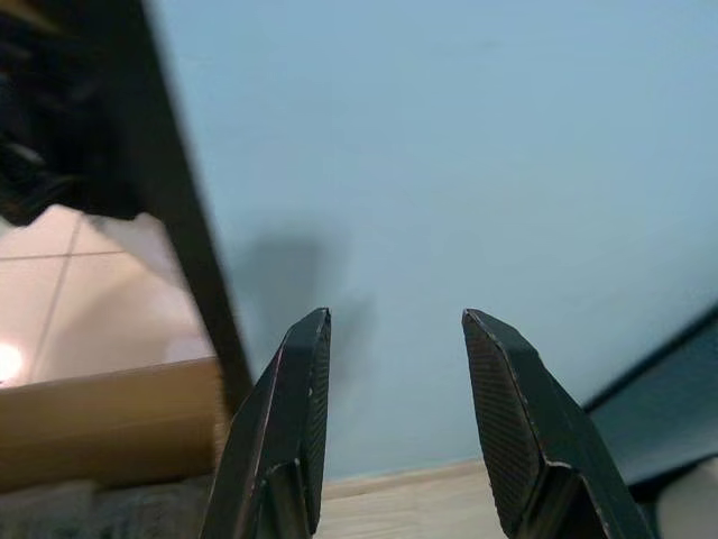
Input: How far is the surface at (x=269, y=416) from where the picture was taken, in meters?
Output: 0.072m
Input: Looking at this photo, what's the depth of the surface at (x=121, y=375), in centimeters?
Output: 41.7cm
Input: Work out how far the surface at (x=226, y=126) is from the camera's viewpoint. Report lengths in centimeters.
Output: 17.5cm
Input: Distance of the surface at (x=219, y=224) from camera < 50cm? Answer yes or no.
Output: Yes
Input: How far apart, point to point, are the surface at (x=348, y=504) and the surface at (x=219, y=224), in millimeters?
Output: 721mm
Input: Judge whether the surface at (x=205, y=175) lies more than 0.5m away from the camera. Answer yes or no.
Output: No
